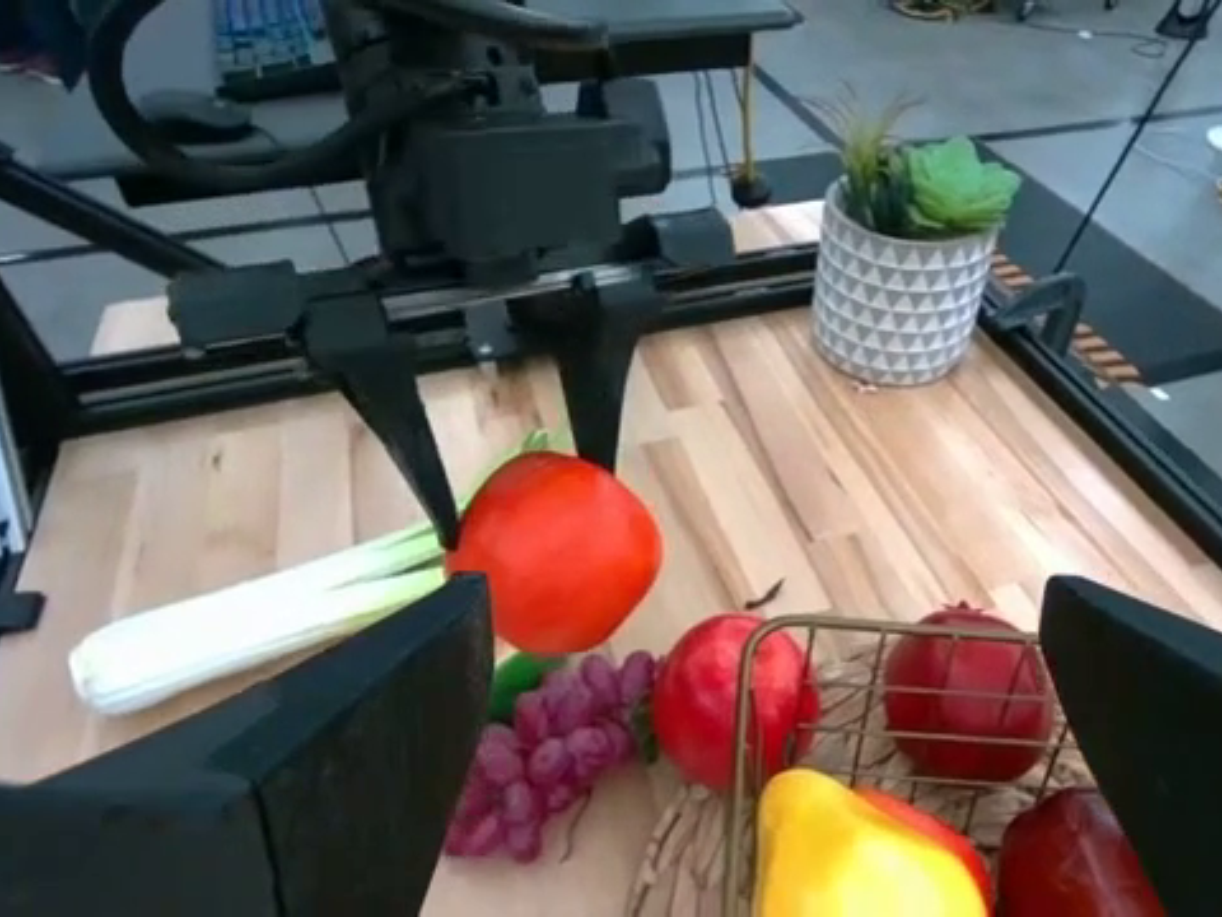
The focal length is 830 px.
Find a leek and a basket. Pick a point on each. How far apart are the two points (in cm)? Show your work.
Leek: pixel (204, 638), depth ≈ 43.3 cm
Basket: pixel (696, 877), depth ≈ 37.4 cm
Gap in the image plane ≈ 27.6 cm
Depth gap = 43.3 − 37.4 = 5.9 cm
Total distance = √(gap in the image plane² + depth gap²) = √(27.6² + 5.9²) = 28.2 cm
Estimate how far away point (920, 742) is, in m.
0.381
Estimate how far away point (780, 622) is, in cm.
32.6
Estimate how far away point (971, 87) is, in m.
3.493
